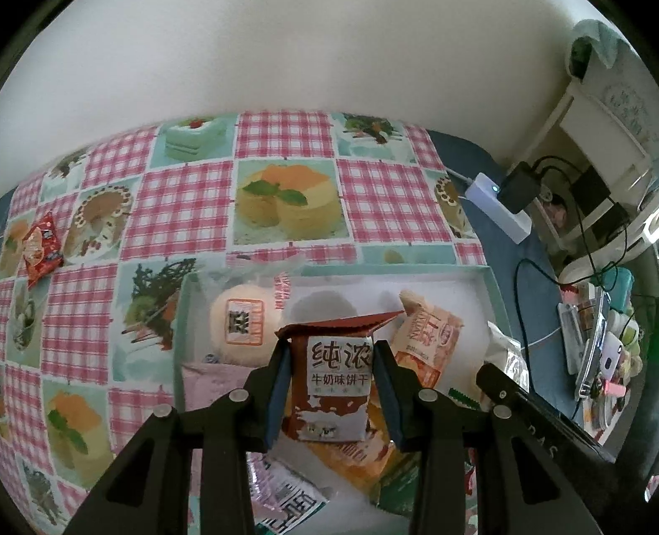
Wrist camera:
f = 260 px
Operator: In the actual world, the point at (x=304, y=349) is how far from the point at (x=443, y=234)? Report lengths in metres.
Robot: 0.24 m or so.
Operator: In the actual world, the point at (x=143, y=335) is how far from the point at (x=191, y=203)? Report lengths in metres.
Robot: 0.14 m or so.
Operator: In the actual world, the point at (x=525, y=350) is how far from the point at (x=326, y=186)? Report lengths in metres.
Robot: 0.31 m or so.
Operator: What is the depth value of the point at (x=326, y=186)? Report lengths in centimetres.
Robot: Somewhere near 28 cm.
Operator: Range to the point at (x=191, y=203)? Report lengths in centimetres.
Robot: The point at (x=191, y=203) sits about 24 cm away.
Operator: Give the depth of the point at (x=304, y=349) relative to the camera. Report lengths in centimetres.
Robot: The depth is 10 cm.
